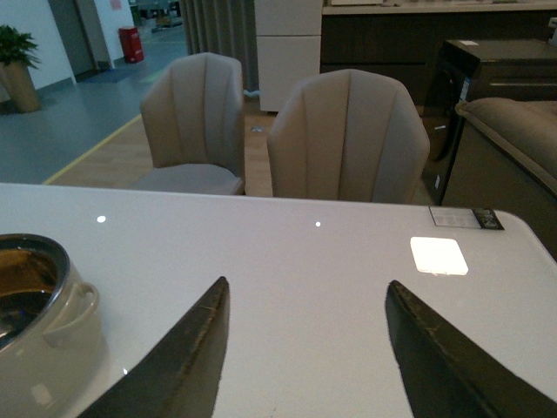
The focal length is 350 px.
Euclidean distance the bright white square @ <439, 254> to the point at <399, 248> - 73 mm
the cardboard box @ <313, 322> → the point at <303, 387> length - cardboard box not visible
